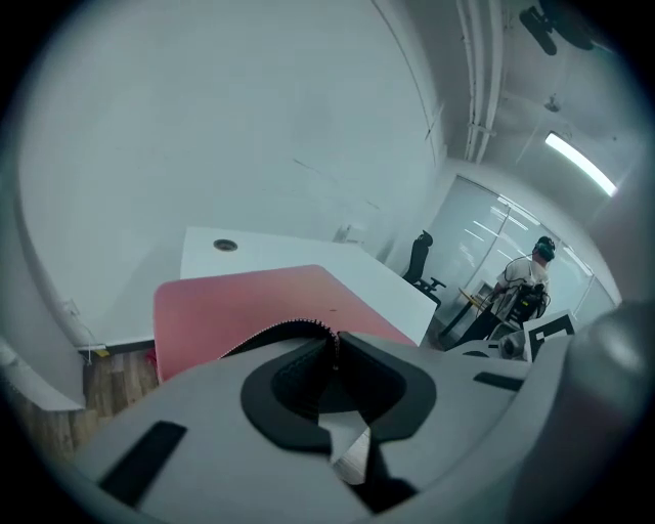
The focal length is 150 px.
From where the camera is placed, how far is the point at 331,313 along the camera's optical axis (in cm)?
32.7

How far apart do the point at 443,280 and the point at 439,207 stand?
3.948 ft

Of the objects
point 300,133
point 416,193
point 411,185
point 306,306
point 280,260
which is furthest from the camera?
point 416,193

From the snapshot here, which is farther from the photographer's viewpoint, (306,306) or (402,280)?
(402,280)

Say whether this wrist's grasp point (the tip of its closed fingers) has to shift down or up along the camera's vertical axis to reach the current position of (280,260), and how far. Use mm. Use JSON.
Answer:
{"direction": "up", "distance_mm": 52}

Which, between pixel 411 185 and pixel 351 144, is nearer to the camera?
pixel 351 144

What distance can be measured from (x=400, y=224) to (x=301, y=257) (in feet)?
6.206

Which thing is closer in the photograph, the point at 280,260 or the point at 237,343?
the point at 237,343

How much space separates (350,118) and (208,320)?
39.03 inches

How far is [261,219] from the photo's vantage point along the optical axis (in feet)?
2.206

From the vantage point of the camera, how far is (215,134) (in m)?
0.356

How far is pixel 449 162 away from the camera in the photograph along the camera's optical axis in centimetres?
180.8

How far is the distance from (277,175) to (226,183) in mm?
218

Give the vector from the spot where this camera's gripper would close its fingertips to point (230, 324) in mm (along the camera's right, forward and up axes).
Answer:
(-160, 95, -47)

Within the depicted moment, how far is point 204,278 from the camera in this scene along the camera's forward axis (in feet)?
0.820

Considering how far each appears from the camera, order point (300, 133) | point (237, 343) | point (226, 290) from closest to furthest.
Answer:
point (237, 343), point (226, 290), point (300, 133)

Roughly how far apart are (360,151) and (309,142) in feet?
1.242

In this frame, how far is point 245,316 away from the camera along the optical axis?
0.755 feet

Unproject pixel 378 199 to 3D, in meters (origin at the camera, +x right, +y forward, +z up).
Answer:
(0.422, 1.249, 0.527)

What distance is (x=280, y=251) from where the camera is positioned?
49.7cm

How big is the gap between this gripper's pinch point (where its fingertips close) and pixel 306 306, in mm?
218

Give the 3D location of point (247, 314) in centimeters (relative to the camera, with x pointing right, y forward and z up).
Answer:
(-13.9, 23.5, -9.3)

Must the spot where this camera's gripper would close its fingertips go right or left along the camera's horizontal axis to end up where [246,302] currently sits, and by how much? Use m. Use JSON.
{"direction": "left", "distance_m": 0.159}

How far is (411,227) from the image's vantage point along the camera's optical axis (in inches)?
92.58

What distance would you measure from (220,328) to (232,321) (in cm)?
2.2

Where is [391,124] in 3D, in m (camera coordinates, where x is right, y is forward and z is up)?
(0.431, 0.822, 0.942)

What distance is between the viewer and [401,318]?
17.01 inches
